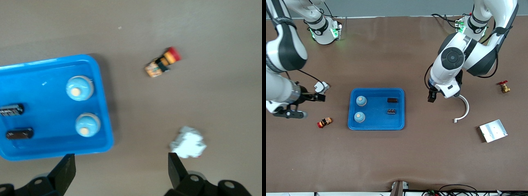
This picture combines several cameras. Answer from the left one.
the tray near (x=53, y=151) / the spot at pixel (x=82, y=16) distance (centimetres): 37.3
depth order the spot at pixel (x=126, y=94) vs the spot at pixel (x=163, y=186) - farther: spot at pixel (x=163, y=186)
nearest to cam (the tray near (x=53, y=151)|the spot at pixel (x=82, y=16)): spot at pixel (x=82, y=16)
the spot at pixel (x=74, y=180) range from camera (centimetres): 51.3
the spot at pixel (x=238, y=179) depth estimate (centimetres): 49.2
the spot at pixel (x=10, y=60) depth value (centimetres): 39.1
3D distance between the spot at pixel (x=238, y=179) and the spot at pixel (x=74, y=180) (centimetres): 52.3
